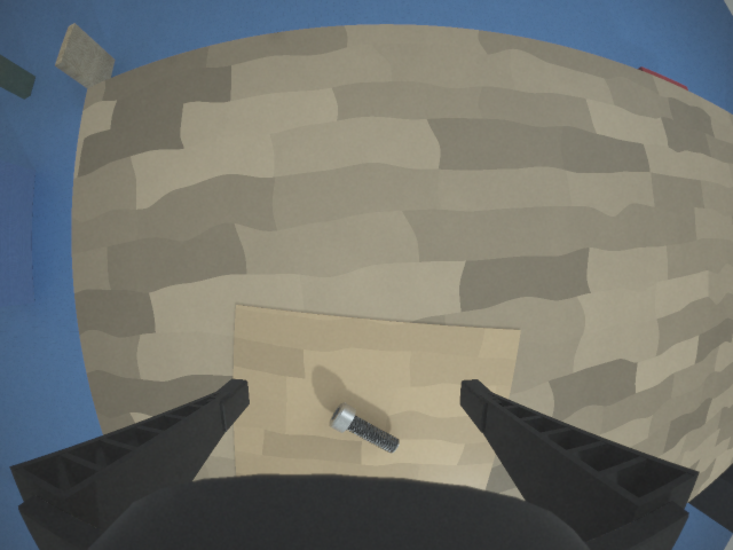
Operator: Give me the range from the camera to pixel <619, 67>. Round it.
Robot: 29 cm
Operator: Estimate the distance from the camera to the bolt at pixel <362, 429>. Round it.
Robot: 26 cm
Operator: Let me check the distance from pixel <133, 13> to pixel <701, 120>. Round it.
Robot: 201 cm
